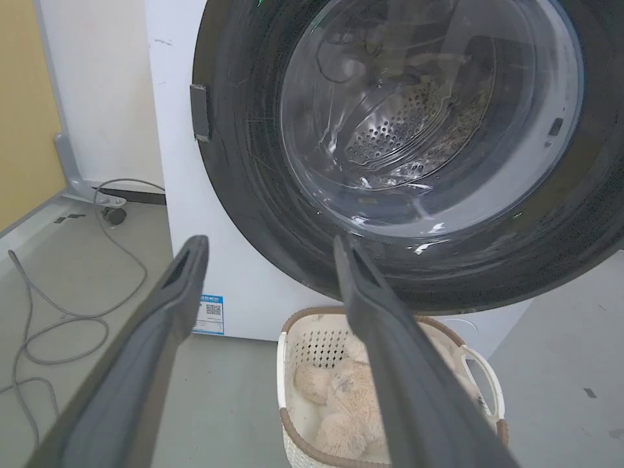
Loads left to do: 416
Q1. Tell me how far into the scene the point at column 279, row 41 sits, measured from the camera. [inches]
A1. 13.4

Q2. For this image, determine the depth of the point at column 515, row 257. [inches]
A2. 17.8

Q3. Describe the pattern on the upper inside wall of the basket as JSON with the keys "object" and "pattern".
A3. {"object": "basket", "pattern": "rows of small holes"}

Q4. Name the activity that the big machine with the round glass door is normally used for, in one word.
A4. Laundry

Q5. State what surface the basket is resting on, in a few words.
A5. A plain grey floor

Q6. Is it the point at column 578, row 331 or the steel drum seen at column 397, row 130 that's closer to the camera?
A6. steel drum seen at column 397, row 130

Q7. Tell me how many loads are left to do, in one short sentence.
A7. There are 416 loads left to do.

